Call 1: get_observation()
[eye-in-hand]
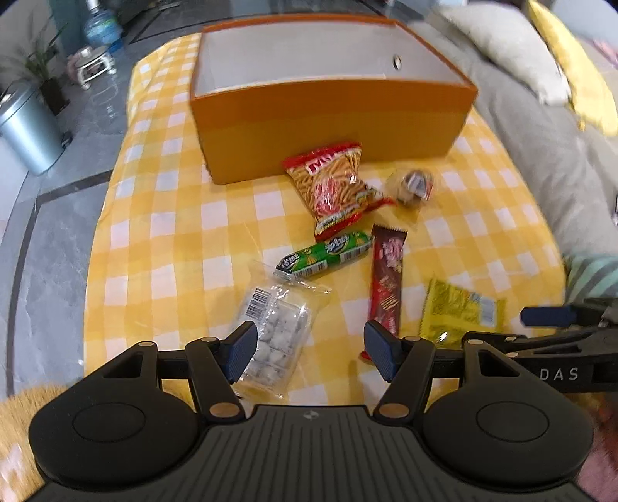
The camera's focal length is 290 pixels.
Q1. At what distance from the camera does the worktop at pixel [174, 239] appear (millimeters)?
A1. That's 263mm.

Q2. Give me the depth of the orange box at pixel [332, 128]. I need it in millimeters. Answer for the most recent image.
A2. That's 258mm.

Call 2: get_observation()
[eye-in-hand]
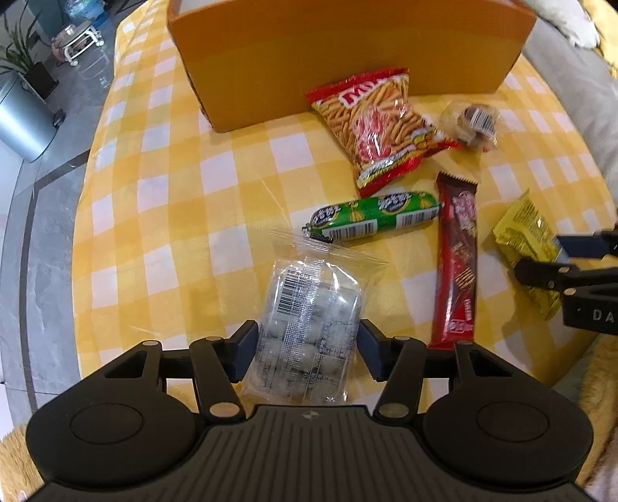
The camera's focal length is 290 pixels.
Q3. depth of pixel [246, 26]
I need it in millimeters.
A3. Approximately 126mm.

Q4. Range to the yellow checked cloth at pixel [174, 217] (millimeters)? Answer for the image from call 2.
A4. 194mm.

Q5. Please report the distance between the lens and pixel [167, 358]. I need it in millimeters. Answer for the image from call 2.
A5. Looks like 88mm.

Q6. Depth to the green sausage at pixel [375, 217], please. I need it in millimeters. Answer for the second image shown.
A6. Around 169mm.

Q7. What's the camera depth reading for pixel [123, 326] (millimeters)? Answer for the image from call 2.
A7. Maybe 174mm.

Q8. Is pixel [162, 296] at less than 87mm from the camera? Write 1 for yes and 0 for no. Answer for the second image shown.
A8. 0

